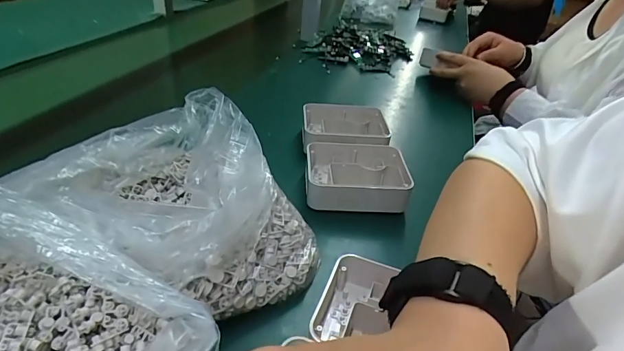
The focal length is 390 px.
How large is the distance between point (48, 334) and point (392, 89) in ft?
2.61

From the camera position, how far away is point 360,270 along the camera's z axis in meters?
0.37

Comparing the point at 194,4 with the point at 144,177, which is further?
the point at 194,4

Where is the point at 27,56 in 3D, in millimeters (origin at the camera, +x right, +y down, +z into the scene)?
(-663, -278, 910)

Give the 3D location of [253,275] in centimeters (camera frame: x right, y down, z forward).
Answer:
(-5.0, 8.5, 33.2)

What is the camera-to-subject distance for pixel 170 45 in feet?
3.51

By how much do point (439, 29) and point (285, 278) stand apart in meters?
1.27

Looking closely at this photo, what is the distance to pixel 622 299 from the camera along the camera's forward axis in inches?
8.46

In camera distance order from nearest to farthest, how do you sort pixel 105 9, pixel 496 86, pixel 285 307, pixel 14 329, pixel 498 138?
1. pixel 14 329
2. pixel 498 138
3. pixel 285 307
4. pixel 496 86
5. pixel 105 9

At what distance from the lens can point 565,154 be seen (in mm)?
250

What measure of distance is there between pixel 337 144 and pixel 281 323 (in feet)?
0.84

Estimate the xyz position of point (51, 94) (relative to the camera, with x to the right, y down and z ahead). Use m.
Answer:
(-0.674, -0.209, 1.010)

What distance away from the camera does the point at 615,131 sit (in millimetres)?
232

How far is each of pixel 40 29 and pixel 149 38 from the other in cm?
23.8

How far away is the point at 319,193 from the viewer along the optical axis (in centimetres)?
45.6

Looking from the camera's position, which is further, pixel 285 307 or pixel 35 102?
pixel 35 102

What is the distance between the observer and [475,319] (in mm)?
176

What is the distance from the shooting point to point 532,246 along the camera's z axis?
26.8cm

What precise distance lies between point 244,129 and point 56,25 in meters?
0.76

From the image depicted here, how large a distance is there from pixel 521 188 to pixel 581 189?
1.53 inches

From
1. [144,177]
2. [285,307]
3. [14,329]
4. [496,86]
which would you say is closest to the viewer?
[14,329]

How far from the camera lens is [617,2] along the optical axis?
0.71 m

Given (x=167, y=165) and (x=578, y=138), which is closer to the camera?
(x=578, y=138)
